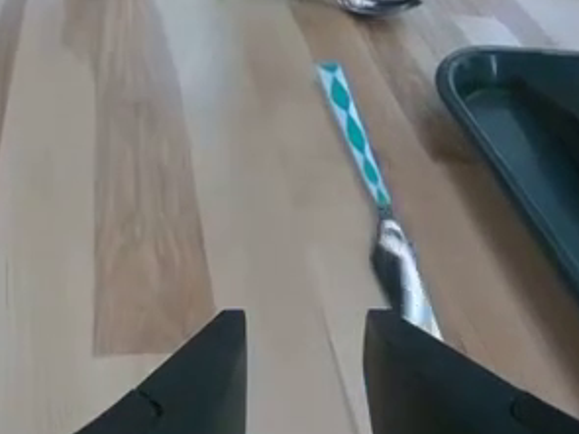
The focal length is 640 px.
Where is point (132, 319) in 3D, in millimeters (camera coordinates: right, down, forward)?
(-58, 38, 231)

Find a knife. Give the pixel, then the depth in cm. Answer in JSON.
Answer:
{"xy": [373, 183], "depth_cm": 31.6}

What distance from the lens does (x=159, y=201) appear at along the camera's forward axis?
11.04 inches

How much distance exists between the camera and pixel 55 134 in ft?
0.980

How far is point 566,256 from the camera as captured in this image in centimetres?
27.8

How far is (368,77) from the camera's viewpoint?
1.313 ft

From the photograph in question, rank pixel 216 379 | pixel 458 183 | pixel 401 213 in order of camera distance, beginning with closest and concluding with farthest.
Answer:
pixel 216 379 < pixel 401 213 < pixel 458 183

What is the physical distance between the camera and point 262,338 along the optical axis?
23.7 centimetres

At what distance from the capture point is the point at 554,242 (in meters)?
0.284

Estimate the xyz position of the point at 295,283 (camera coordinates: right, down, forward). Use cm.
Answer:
(0.2, 2.7, 26.2)

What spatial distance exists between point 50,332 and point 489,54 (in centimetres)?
31.5

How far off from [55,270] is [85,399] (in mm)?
59

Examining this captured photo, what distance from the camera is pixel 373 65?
41.5 centimetres

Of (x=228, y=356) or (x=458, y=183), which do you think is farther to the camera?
(x=458, y=183)

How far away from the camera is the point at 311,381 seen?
0.749 feet

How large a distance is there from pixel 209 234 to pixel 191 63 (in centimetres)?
14.2

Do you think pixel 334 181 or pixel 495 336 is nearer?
pixel 495 336

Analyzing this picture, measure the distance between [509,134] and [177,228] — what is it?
0.694 feet
